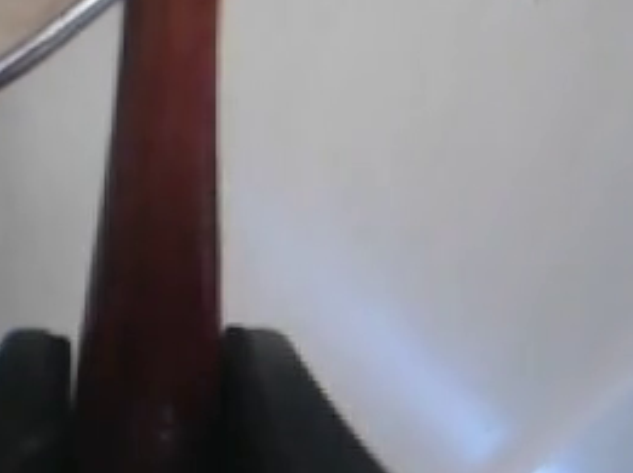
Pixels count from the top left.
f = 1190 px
farthest of point x=163, y=394 and point x=335, y=78 = point x=335, y=78
depth reading for the reddish-brown wooden spoon at x=170, y=30 (centimeters) = 9.8
point x=243, y=432 depth (from camera) (centimeters) = 9.9
